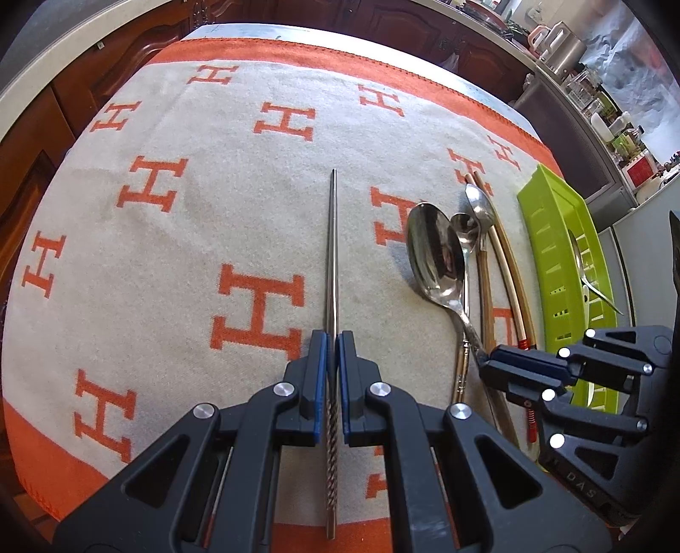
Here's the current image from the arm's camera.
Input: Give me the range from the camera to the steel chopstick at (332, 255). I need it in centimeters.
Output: 14.7 cm
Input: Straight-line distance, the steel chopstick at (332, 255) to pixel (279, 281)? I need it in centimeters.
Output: 3.3 cm
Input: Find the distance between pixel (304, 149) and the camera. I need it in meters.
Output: 0.173 m
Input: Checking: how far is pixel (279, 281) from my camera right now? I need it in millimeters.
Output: 136 mm
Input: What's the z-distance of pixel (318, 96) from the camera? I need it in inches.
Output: 8.0 in
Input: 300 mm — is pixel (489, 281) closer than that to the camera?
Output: yes
